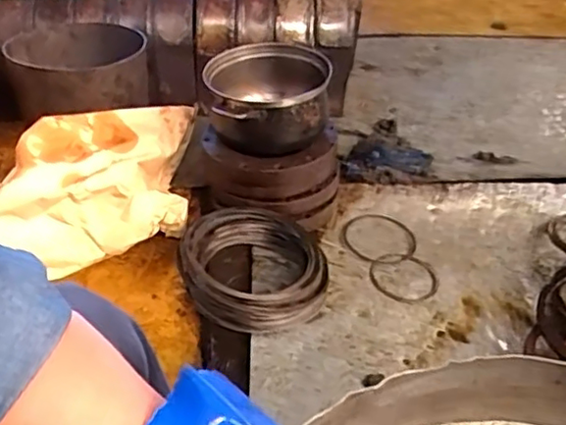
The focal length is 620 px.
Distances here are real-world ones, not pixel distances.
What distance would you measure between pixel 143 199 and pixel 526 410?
626mm

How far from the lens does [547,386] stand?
0.478m

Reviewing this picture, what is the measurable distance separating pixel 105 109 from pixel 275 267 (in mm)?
394

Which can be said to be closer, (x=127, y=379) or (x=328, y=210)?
(x=127, y=379)

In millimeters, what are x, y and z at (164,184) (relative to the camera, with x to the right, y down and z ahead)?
(-218, -53, 1117)

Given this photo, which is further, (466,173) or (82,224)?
(466,173)

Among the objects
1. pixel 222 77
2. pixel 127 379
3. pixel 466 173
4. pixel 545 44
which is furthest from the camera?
pixel 545 44

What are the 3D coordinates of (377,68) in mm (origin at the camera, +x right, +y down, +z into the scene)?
(227, -353, 1497)

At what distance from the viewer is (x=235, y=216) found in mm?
973

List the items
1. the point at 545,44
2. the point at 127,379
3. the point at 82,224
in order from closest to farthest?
the point at 127,379
the point at 82,224
the point at 545,44

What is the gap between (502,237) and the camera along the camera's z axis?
1.067m

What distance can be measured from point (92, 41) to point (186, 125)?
0.865ft

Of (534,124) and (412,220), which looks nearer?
(412,220)

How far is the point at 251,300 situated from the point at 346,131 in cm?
56.9

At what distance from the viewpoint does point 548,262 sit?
103.0 cm

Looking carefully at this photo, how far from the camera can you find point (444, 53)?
1512 millimetres

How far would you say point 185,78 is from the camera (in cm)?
127.8

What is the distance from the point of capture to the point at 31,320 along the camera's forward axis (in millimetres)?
308

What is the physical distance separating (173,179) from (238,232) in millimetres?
224

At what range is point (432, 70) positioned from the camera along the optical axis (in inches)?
57.97

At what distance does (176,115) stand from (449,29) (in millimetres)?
902

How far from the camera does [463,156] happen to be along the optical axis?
124.5 centimetres

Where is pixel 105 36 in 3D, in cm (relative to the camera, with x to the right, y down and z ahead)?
(-34.4, -33.9, 115.2)
